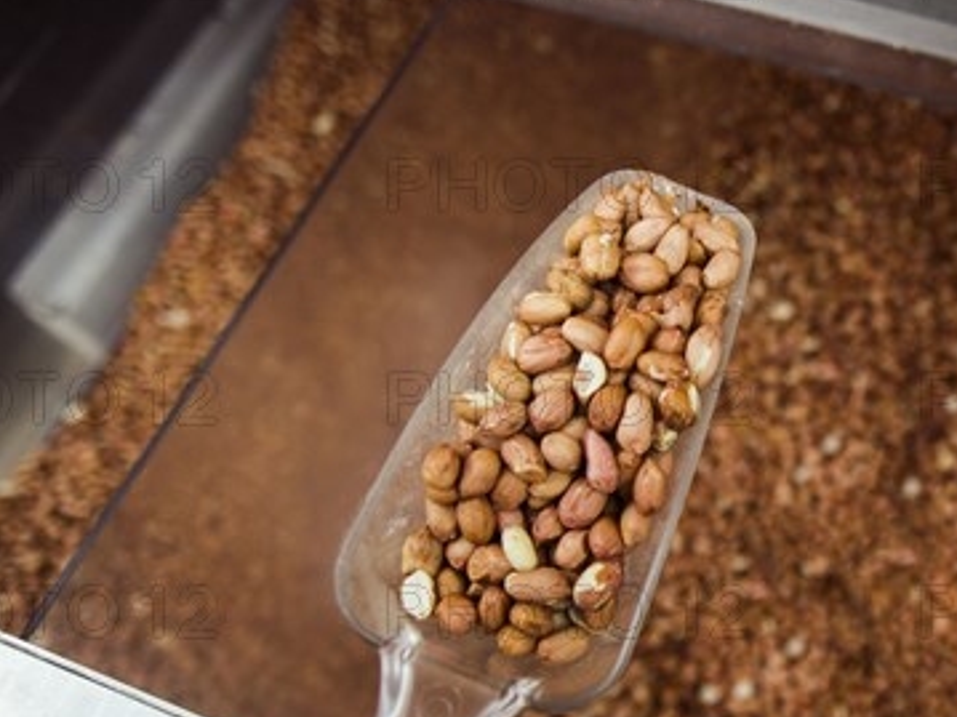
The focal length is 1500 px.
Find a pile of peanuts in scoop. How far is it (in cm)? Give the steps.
Location: (574, 430)
Opposite edges: (478, 627), (681, 211)
Size in pixels = sqrt((681 - 478)^2 + (627 - 211)^2) = 463 px
Real size: about 12.5 cm
Depth = focal length * real size / size in pixels = 1500 * 12.5 / 463 = 40.5 cm
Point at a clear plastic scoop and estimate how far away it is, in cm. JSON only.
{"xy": [470, 667], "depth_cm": 40.3}
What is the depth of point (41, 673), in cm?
41.5
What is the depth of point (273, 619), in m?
0.54
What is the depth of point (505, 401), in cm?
40.8
